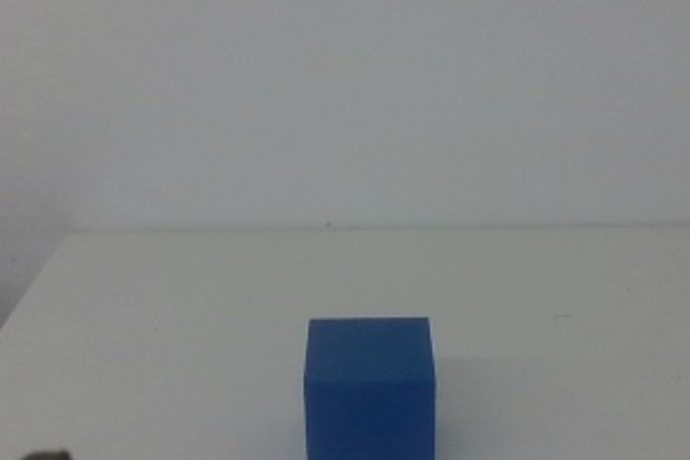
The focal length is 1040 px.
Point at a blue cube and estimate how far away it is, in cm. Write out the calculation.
Pixel: (369, 353)
Edge pixels: (304, 403), (433, 403)
Apparent span = 433 - 304 = 129 px
Actual span: about 5.0 cm
Distance = focal length * actual span / apparent span = 1040 * 5.0 / 129 = 40.3 cm
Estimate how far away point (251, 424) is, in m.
0.469
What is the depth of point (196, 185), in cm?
64.6
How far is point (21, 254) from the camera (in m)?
0.667
